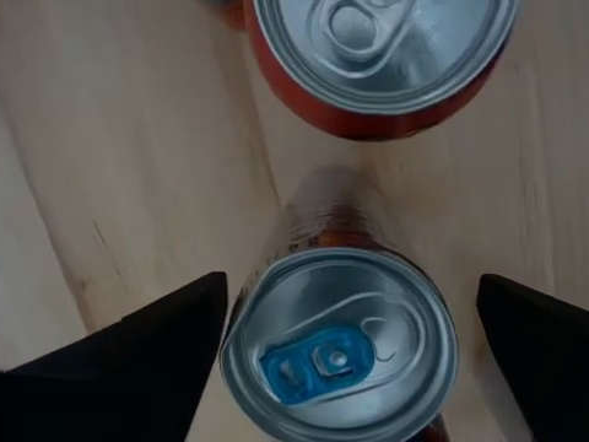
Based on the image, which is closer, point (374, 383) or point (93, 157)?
point (374, 383)

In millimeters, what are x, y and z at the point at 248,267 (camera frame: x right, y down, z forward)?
(-26, 26, 229)

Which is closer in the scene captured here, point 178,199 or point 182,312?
point 182,312

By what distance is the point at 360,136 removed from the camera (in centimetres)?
10.6

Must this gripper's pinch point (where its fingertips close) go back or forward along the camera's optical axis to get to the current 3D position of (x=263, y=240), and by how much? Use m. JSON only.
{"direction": "forward", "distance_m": 0.115}

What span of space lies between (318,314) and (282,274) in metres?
0.012

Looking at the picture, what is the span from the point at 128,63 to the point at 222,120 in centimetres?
5.6

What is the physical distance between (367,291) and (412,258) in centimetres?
14.1

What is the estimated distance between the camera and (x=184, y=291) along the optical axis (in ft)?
0.307

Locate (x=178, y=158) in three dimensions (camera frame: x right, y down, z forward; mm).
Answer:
(-62, -33, 219)

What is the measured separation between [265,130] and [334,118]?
0.120 metres

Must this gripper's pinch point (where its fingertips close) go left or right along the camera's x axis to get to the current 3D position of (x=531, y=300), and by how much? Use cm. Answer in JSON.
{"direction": "right", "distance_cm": 3.4}

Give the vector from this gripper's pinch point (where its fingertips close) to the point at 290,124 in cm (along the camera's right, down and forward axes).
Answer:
(-1.9, -7.0, 9.9)

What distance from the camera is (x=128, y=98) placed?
0.216 meters

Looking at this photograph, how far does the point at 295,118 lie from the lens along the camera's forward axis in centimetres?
20.7

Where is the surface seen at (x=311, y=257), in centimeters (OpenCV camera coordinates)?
(0.4, 0.8, 8.5)

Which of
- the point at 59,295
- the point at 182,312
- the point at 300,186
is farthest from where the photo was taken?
the point at 59,295

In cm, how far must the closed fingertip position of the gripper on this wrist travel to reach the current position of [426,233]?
11.8

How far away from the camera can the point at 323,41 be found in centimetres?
8.4

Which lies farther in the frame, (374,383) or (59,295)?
(59,295)

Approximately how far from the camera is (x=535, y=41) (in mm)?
185

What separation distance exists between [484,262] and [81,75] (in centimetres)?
23.7

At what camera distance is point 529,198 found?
202mm

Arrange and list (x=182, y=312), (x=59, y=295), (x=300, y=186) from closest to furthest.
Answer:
1. (x=182, y=312)
2. (x=300, y=186)
3. (x=59, y=295)

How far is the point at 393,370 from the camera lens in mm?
86

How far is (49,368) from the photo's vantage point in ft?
0.196

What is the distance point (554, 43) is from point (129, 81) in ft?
0.703
